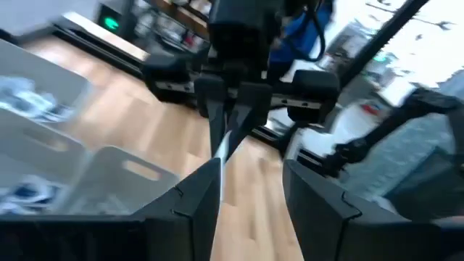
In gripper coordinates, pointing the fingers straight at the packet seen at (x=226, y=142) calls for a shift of 0.6 inches to the left and 0.8 inches down.
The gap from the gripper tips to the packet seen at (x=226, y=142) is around 3.5 inches.
